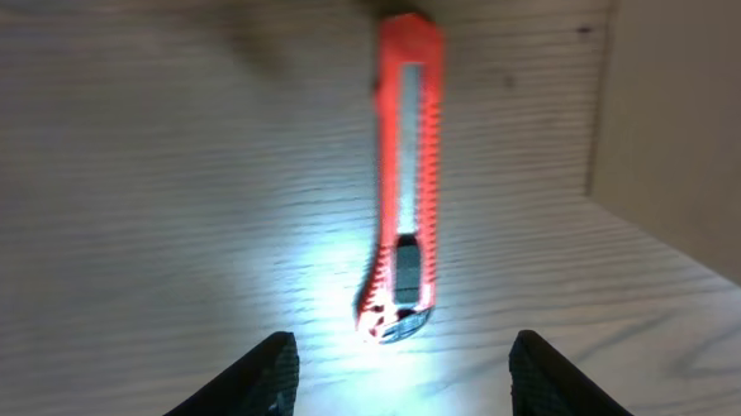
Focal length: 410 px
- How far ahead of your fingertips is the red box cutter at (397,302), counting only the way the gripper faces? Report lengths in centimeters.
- about 8.2 centimeters
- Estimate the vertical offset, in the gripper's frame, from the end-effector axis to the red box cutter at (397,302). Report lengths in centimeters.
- down 5.1 centimeters
